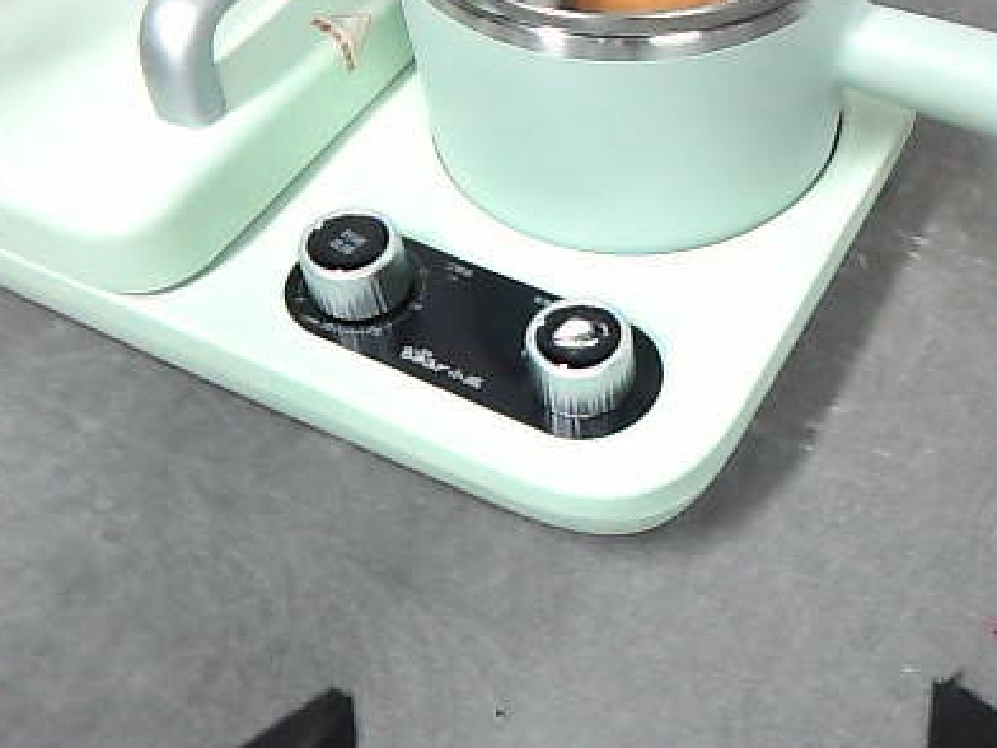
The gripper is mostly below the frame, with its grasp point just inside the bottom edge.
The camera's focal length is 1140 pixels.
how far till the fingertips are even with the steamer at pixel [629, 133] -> 25.8 centimeters
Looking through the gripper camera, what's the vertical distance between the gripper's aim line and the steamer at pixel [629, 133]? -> Up: 3.5 centimeters
